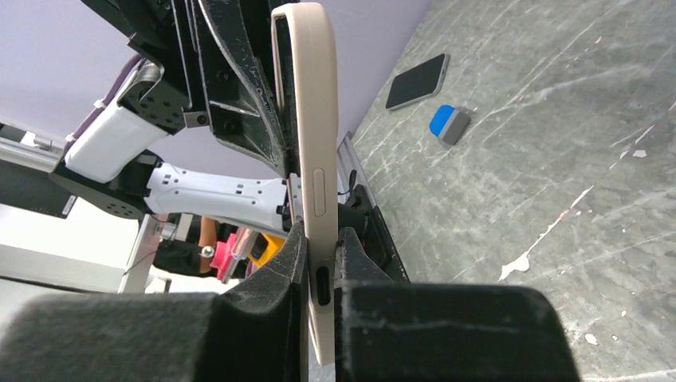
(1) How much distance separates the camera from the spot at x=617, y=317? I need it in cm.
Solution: 23.6 cm
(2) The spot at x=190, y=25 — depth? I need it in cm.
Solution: 20.0 cm
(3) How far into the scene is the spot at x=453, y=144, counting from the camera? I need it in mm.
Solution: 455 mm
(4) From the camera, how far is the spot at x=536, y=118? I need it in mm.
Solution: 353 mm
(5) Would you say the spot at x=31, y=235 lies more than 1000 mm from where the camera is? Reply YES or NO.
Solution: YES
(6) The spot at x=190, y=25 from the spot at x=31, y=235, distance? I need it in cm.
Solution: 359.6 cm
